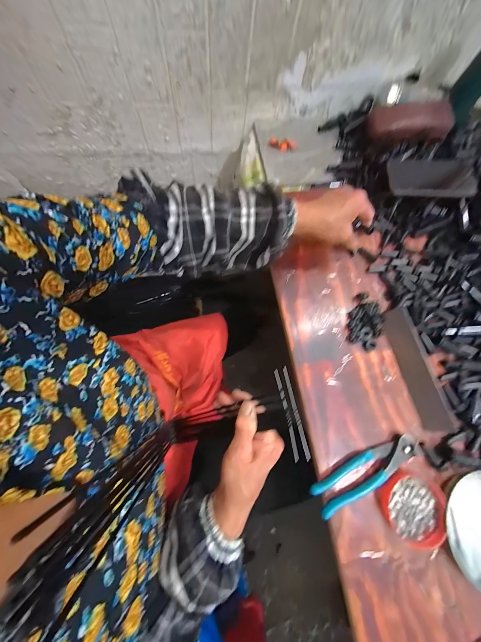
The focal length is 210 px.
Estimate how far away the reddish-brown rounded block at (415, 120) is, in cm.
41.7
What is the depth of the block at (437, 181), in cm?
40.5
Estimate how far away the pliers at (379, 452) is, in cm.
29.1
